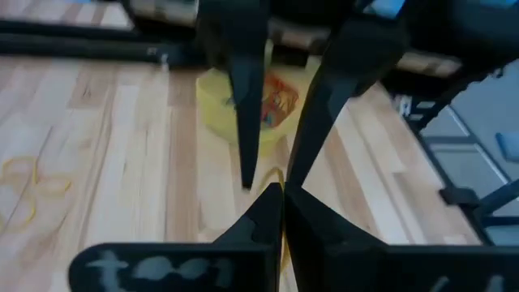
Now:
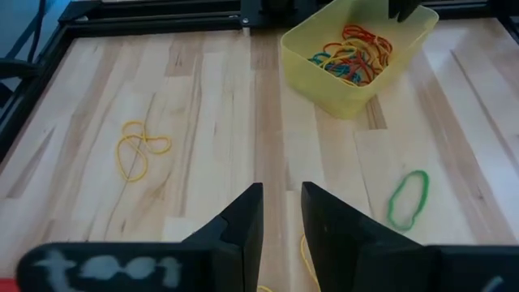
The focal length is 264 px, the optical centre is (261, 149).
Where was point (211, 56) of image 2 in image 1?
[125, 89]
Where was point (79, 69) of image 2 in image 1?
out of view
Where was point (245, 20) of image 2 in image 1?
[164, 56]
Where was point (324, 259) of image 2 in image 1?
on the gripper
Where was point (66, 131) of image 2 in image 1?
out of view
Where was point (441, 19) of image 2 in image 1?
hidden
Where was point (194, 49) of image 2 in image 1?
[106, 80]
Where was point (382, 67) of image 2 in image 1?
[290, 110]
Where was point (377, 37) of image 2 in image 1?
[286, 83]
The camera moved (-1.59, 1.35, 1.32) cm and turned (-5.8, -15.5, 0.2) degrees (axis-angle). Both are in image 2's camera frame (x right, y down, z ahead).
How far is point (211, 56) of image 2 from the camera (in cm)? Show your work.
In image 1: (125, 89)
Lens distortion: small
Without the rotation = (125, 89) rotated by (5.8, 15.5, -0.2) degrees = (204, 67)
Parallax in y = 67 − 56 = 11 px
Pixels from centre = 67 − 149 = -82 px
Depth = (focal length × move down − pixels from centre × move ahead) / parallax = (264 × 1.35 − (-82) × 1.32) / 11 = (356.4 − (-108.24)) / 11 = 464.64 / 11 = 42.2 cm
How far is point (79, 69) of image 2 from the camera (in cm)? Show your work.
In image 1: out of view, so can't triangulate
Depth by eye ≈ 41.5 cm
